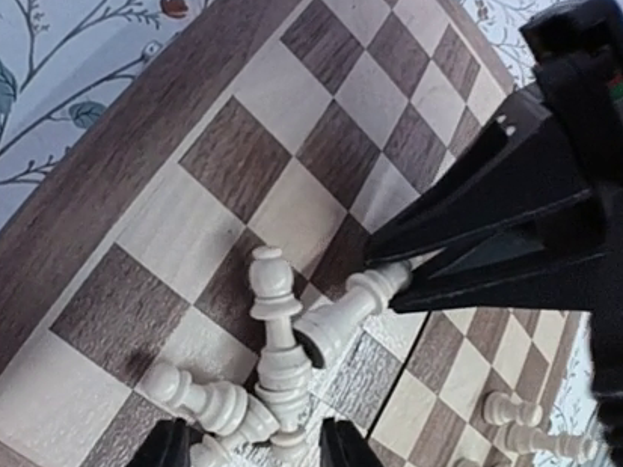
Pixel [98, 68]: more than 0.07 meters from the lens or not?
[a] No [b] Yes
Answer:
[b]
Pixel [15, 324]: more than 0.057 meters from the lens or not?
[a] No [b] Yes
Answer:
[b]
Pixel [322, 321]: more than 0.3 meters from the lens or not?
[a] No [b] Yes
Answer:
[a]
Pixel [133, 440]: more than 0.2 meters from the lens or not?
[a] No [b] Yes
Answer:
[a]
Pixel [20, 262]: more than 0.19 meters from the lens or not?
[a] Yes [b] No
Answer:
[b]
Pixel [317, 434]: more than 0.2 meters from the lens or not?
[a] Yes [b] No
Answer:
[b]
